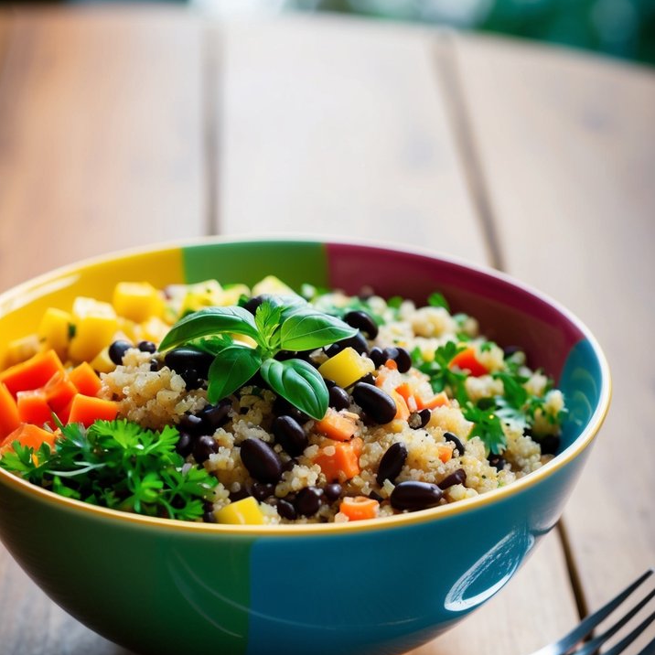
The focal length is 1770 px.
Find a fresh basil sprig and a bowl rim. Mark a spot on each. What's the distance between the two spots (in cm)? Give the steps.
Fresh basil sprig: pixel (263, 347), depth ≈ 46.5 cm
Bowl rim: pixel (263, 527), depth ≈ 41.5 cm
Gap across the image ≈ 4.2 cm
Depth gap = 46.5 − 41.5 = 5.0 cm
Straight-line distance = √(gap across the image² + depth gap²) = √(4.2² + 5.0²) = 6.5 cm
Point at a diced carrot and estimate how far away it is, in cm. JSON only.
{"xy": [30, 371], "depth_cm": 50.7}
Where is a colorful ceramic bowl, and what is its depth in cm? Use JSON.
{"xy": [298, 567], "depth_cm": 41.8}
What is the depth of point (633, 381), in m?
0.62
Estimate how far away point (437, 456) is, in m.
0.46
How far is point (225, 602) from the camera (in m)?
0.43
